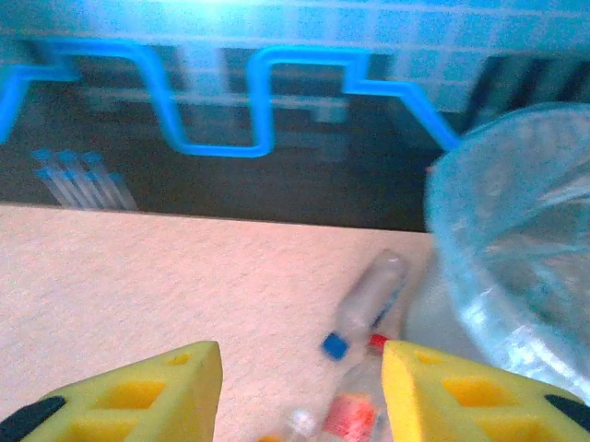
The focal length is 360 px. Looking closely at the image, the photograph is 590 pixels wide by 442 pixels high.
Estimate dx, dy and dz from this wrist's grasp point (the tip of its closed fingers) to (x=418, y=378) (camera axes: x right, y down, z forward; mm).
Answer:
(22, -5, -24)

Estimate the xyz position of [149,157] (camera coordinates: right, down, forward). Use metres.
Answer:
(-0.204, -0.093, 0.500)

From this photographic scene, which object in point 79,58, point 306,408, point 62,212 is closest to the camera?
point 79,58

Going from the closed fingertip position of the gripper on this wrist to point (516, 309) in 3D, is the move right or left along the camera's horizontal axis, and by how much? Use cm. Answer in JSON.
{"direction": "right", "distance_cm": 12.6}

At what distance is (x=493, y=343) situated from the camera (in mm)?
223

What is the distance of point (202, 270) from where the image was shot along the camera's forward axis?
1.782ft

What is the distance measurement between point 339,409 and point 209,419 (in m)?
0.345

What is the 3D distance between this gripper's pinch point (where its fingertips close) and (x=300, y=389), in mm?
393

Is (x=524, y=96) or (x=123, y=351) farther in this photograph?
(x=123, y=351)

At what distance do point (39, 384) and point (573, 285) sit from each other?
673mm

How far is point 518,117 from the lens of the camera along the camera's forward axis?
0.301 m

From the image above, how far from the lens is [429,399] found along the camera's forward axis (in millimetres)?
64

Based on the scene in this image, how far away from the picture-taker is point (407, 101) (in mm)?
394

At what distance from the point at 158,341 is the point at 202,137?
0.277 meters

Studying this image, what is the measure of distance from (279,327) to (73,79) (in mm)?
393

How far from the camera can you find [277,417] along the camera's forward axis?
429mm

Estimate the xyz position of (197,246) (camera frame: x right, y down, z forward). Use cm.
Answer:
(-15.5, 3.4, 56.7)

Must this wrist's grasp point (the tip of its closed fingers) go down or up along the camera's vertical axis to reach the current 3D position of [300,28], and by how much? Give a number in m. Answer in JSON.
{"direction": "up", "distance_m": 0.221}

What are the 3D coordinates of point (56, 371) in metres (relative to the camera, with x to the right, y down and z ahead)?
(-0.309, 0.189, 0.460)

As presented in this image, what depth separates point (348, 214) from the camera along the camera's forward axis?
1.846 feet

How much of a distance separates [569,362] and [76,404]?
22.9cm

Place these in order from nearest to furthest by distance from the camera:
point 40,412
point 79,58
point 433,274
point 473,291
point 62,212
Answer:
point 40,412
point 473,291
point 433,274
point 79,58
point 62,212

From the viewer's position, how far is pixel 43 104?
0.439 meters

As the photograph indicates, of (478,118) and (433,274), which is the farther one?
(478,118)

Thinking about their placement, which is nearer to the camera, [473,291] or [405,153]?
[473,291]

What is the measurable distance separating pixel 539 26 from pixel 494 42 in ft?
0.118

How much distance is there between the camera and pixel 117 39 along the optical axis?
1.193 ft
